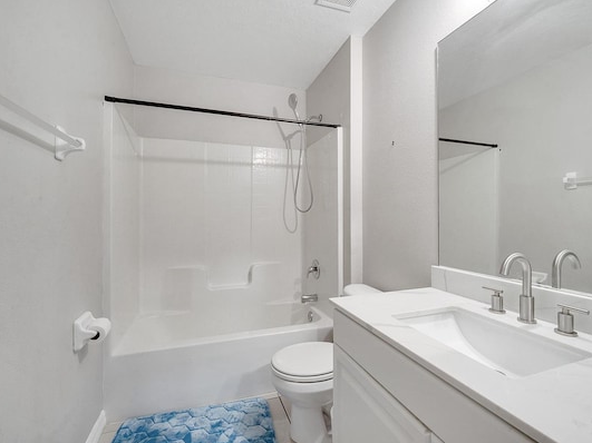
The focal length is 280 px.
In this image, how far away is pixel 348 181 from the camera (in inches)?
74.4

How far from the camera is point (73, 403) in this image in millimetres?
1208

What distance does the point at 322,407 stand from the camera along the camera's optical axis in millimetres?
1465

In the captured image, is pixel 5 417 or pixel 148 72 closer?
pixel 5 417

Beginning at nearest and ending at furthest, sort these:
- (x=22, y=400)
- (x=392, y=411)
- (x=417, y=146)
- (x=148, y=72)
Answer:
(x=392, y=411) → (x=22, y=400) → (x=417, y=146) → (x=148, y=72)

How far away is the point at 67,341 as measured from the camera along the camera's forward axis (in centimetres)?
116

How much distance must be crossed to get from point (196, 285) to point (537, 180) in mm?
2343

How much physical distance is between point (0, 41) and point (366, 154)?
63.9 inches

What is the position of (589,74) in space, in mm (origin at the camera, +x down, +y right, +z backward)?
(-417, 828, -723)

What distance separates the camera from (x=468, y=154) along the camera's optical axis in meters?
1.11

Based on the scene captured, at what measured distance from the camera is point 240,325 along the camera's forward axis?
95.6 inches

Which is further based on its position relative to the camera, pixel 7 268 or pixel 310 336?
pixel 310 336

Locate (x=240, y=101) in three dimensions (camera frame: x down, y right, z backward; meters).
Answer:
(-1.11, -0.50, -2.56)

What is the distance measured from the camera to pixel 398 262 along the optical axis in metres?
1.51

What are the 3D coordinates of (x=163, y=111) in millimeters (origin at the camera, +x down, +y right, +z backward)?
(-935, -1115, -2396)

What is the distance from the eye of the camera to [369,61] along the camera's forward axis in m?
1.74

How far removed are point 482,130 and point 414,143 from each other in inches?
13.9

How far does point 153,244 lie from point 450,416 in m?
2.35

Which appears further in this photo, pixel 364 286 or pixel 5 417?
pixel 364 286

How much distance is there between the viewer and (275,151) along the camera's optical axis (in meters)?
2.64

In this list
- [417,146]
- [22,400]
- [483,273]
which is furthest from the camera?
[417,146]

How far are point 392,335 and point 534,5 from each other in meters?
1.19

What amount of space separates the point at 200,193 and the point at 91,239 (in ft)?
3.66
